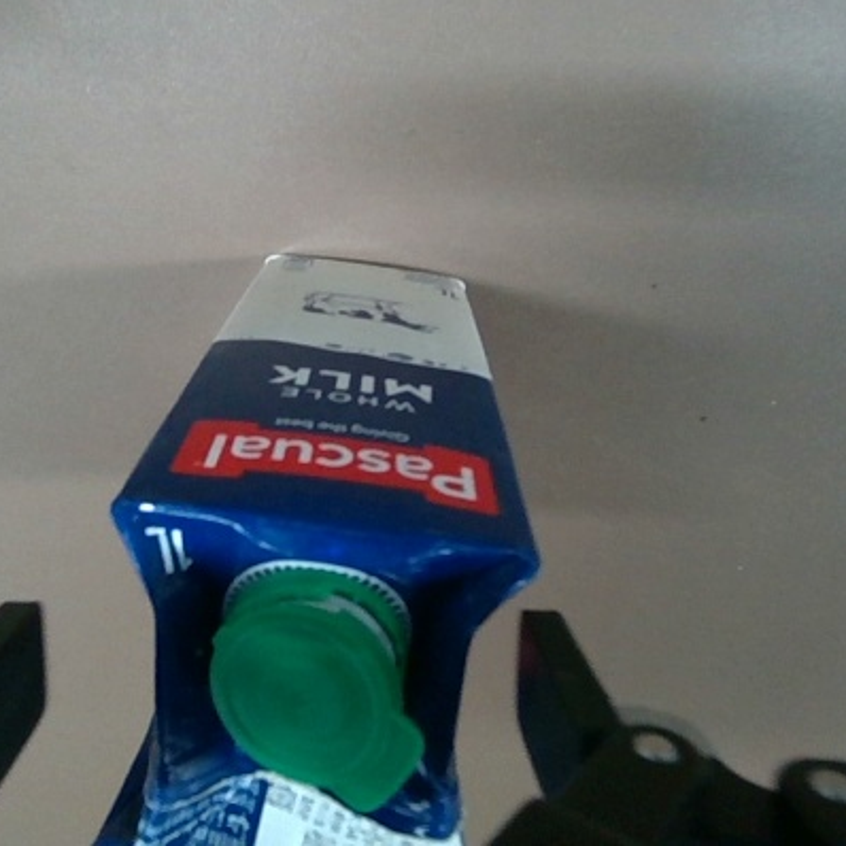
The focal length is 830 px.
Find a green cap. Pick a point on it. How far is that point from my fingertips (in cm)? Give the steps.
Where the fingertips would meet: at (282, 656), depth ≈ 16.4 cm
Green cap: at (311, 643), depth ≈ 12.1 cm
Ahead = object depth - fingertip depth = 12.1 - 16.4 = -4.3 cm
Right of the fingertips ≈ 0.7 cm
Down from the fingertips ≈ -1.8 cm
Distance = √(ahead² + right² + down²) = √((-4.3)² + 0.7² + (-1.8)²) = 4.7 cm
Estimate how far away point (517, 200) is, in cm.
29.9
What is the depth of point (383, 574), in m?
0.132
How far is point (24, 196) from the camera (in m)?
0.309
